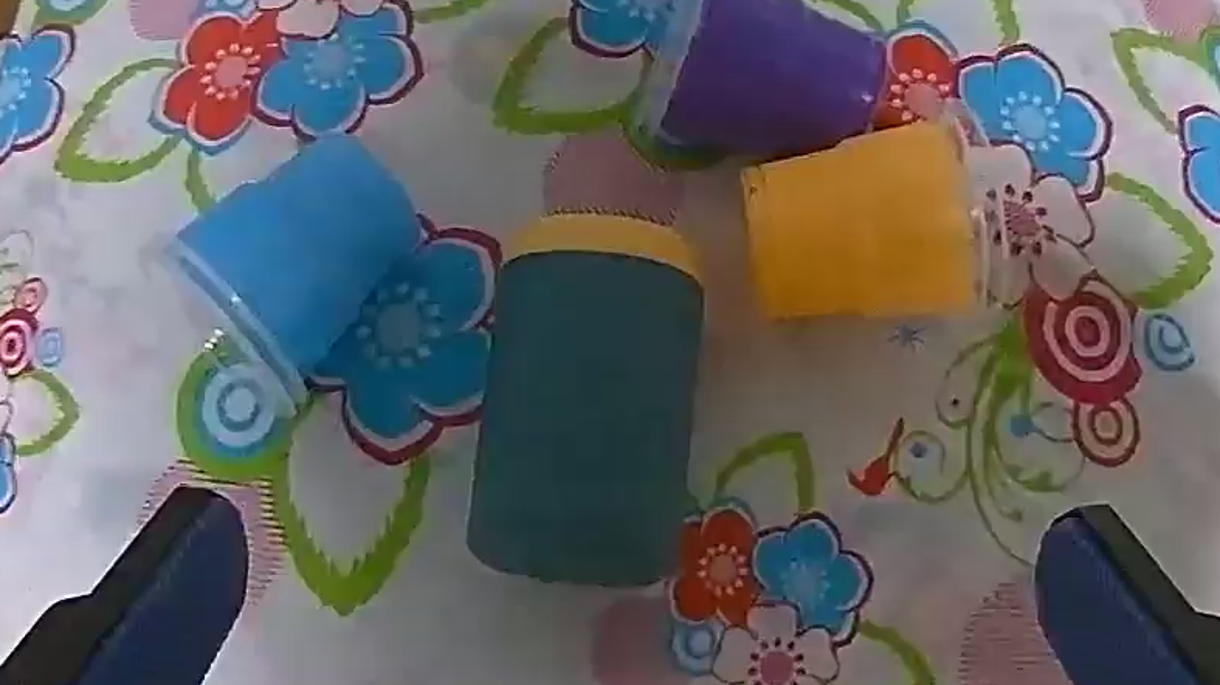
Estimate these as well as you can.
To drag the purple cup near x=751, y=70 away from the blue cup near x=295, y=251, should I pull it rightward in the picture?
Yes
Would moving the blue cup near x=295, y=251 a bit to the left, as the camera sees it, bring it sideways closer to the yellow cup near x=854, y=230?
No
